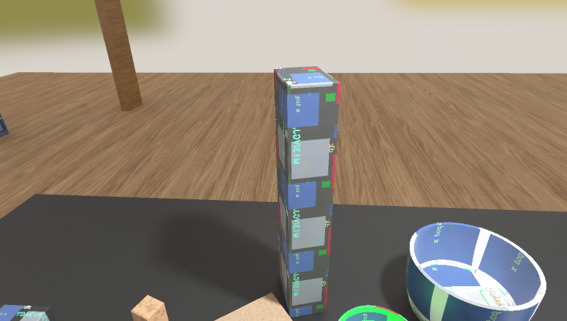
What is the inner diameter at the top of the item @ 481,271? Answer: about 9.5 centimetres
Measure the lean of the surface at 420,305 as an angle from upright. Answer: about 9 degrees
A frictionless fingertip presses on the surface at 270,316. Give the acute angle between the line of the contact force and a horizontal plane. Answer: about 90 degrees
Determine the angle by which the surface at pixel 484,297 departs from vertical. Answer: about 90 degrees
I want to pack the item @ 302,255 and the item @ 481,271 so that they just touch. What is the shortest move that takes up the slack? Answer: about 7.3 centimetres
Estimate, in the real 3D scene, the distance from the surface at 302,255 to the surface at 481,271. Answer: about 19.2 centimetres
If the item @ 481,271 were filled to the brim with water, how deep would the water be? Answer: about 4.8 centimetres
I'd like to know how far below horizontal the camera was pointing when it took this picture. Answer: about 27 degrees
